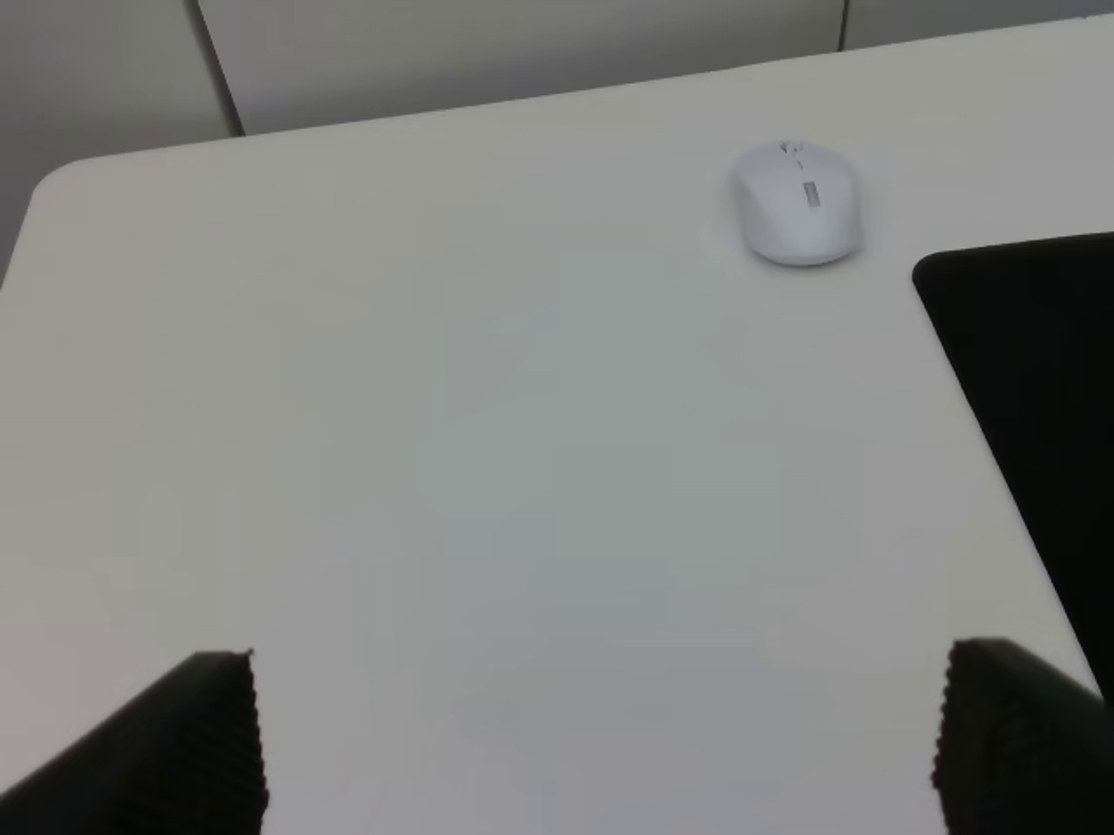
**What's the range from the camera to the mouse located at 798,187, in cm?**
The depth is 56.7 centimetres.

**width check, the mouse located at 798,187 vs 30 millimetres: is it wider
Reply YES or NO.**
YES

